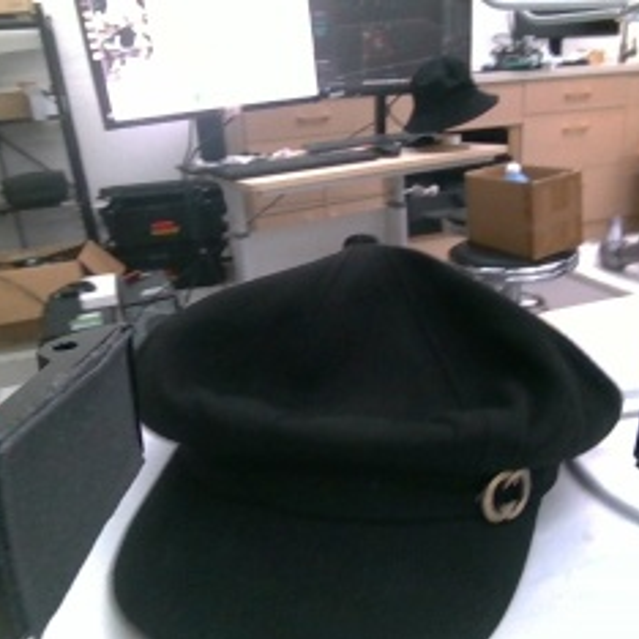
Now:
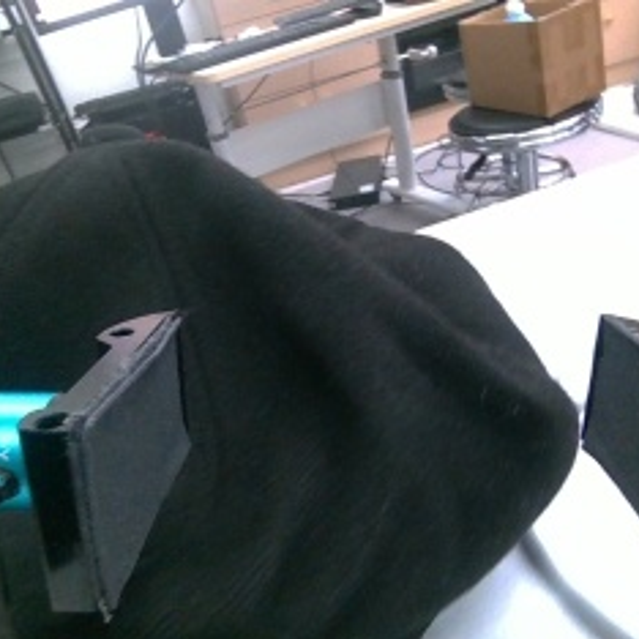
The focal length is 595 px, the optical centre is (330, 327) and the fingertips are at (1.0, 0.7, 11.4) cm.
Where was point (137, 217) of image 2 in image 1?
[394, 283]
